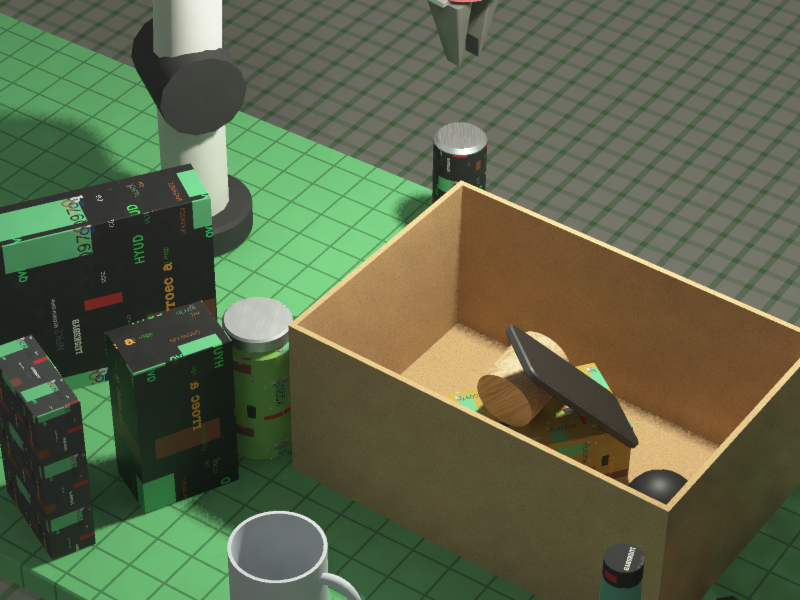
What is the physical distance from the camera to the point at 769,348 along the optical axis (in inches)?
78.73

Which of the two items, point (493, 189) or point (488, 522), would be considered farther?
point (493, 189)

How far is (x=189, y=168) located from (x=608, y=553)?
2.089 feet

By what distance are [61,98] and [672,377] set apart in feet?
2.67

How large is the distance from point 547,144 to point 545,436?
168.4cm

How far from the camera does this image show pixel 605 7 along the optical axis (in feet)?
13.03

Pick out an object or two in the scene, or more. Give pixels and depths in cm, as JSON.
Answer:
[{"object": "phone", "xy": [571, 386], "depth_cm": 196.5}, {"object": "box", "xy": [173, 405], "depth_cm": 197.0}]

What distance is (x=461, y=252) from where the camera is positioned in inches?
85.70

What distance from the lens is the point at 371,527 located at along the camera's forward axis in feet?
6.63

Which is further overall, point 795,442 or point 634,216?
point 634,216

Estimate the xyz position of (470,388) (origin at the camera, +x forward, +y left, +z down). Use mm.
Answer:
(2159, -66, 83)

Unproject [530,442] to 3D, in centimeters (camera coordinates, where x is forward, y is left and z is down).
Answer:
(185.9, -10.6, 11.6)

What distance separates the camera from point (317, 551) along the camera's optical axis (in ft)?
6.22

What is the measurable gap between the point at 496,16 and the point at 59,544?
7.014ft

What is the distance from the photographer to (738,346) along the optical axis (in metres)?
2.02

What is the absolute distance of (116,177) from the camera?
7.927ft

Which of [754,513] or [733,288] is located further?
[733,288]

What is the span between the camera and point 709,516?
6.198 ft
